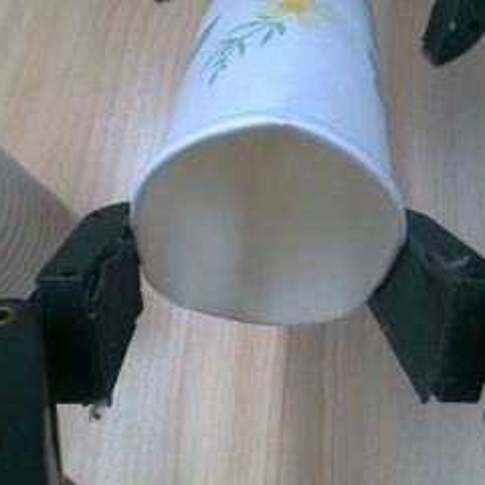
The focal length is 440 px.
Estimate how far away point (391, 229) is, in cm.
8.4
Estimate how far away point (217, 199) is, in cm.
8.5
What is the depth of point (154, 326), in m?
0.223
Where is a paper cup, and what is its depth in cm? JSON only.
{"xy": [269, 211], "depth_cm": 8.5}
